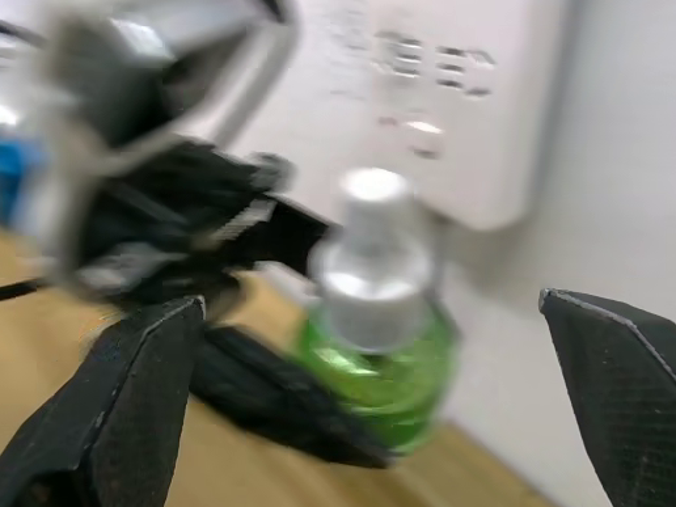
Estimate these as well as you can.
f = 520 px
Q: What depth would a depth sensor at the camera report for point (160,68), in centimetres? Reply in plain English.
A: Estimated at 10.5 centimeters.
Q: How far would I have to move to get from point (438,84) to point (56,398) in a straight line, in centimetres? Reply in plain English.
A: Estimated: 19.0 centimeters.
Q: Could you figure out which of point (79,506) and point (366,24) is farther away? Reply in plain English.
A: It's point (366,24).
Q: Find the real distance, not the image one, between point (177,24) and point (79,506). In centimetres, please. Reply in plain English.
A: It's about 9.2 centimeters.
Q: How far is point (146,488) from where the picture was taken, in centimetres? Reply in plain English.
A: Maybe 7.3 centimeters.
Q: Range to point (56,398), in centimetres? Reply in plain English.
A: I'd estimate 6.7 centimeters.
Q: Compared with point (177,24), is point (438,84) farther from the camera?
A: Yes.
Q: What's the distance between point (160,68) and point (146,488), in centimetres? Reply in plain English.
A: approx 8.0 centimeters
